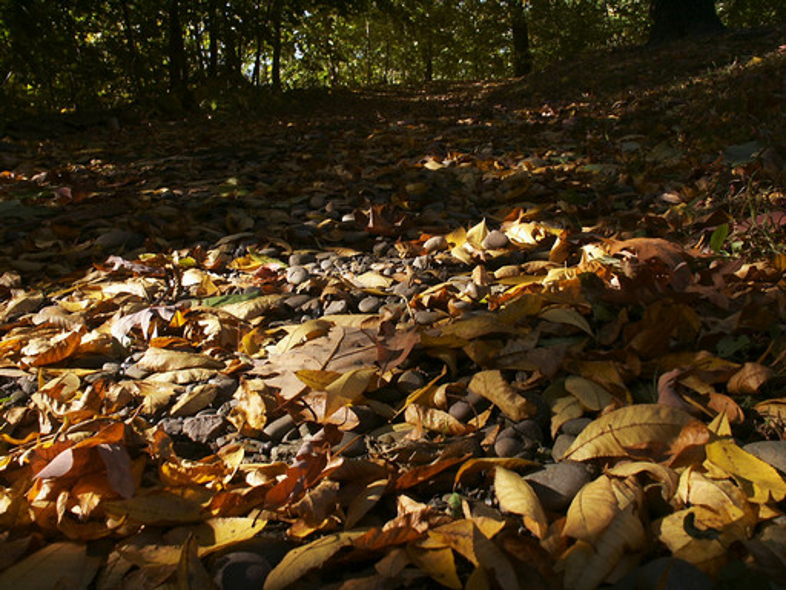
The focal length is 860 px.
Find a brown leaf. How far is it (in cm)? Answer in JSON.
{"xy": [502, 395], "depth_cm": 57.4}
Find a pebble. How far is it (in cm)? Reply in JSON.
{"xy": [559, 483], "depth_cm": 49.9}
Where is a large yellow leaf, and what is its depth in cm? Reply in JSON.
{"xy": [628, 432], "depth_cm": 51.3}
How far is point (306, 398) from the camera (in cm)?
59.9
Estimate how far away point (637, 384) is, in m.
0.588
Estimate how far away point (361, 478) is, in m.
0.518
